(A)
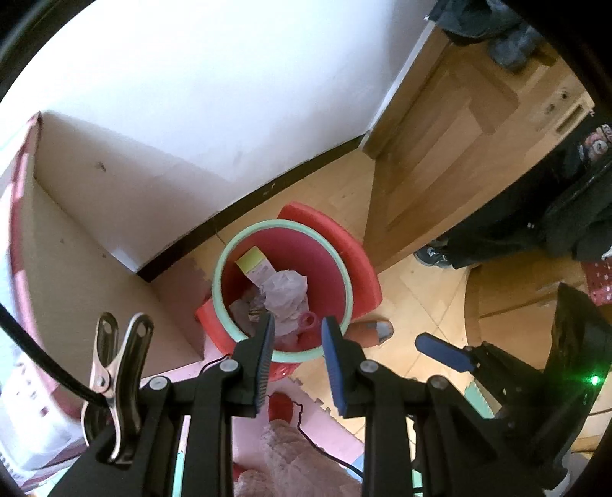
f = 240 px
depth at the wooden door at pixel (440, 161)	54.6 centimeters
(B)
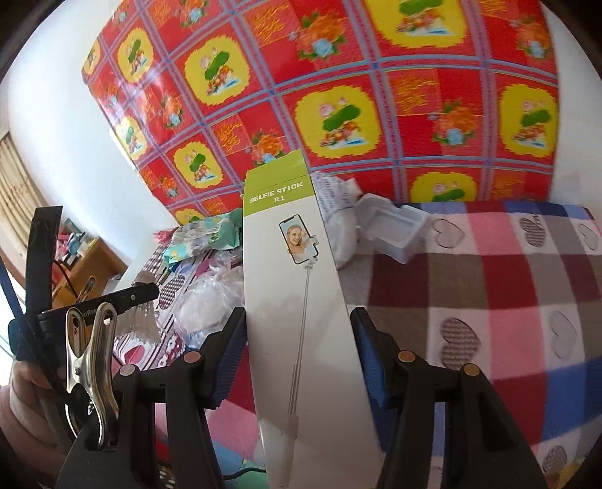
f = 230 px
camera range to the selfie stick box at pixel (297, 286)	11.1 centimeters
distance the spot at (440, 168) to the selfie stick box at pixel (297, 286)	29.0 centimeters
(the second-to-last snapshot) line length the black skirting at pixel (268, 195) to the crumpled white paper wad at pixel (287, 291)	60.3 centimeters
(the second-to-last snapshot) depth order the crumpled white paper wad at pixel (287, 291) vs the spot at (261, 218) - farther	The spot at (261, 218)
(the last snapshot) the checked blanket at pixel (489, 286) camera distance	19.3 centimeters
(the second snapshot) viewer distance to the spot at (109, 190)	57.9 centimeters
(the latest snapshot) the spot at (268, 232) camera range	13.3 centimeters
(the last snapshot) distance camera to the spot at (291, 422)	7.3 centimeters
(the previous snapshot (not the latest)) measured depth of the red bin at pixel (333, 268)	44.0 centimeters
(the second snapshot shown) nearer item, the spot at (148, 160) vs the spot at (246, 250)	The spot at (246, 250)
